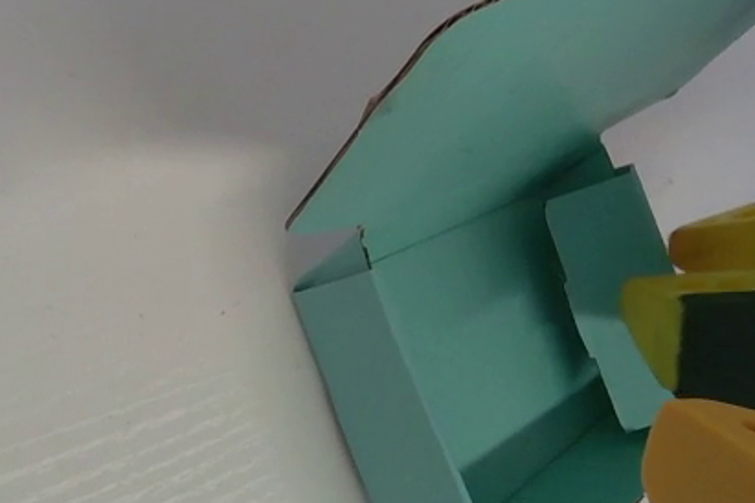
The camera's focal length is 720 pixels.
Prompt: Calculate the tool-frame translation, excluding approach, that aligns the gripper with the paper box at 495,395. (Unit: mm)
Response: Right: 79 mm, then down: 123 mm

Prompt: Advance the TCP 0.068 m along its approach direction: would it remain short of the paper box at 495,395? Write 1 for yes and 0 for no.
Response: 1

